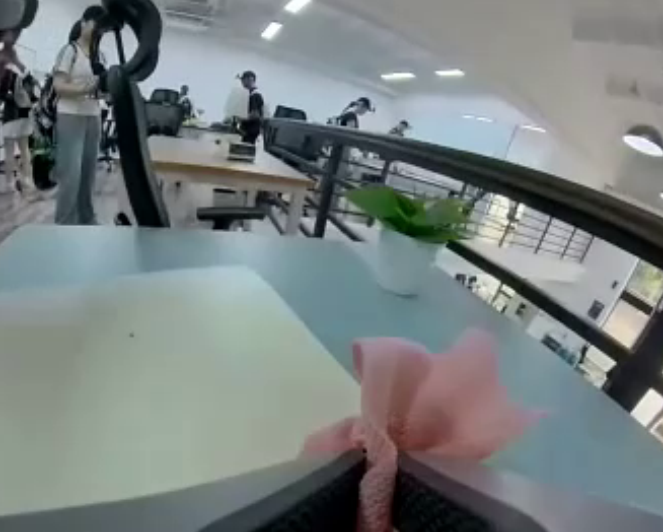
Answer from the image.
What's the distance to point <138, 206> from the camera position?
Roughly 48.7 centimetres.
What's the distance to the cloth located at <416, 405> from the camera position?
Roughly 10.8 centimetres.
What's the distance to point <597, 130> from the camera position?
Roughly 415.4 centimetres.
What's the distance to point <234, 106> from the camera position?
Roughly 182.2 centimetres.
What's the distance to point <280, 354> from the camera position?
Roughly 19.2 centimetres.
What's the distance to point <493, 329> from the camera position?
Roughly 42.6 centimetres.
